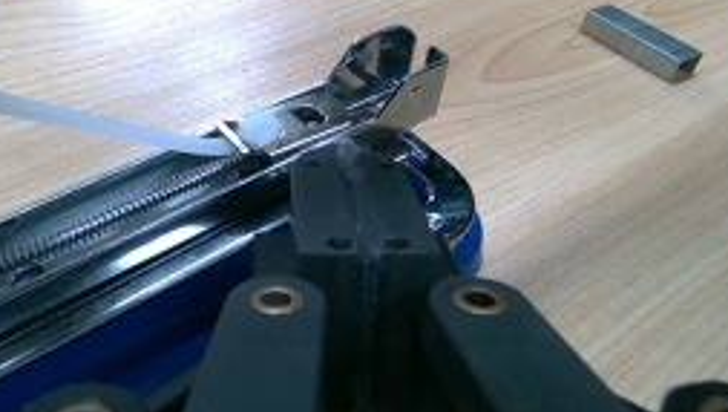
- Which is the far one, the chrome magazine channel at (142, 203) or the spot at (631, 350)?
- the spot at (631, 350)
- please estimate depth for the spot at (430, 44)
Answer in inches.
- approximately 8.1 in
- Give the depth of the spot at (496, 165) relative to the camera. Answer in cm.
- approximately 16.6 cm
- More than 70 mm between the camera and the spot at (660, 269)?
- yes
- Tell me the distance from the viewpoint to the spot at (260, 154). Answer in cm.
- approximately 9.6 cm
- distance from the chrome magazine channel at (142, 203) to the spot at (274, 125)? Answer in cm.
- approximately 2.6 cm
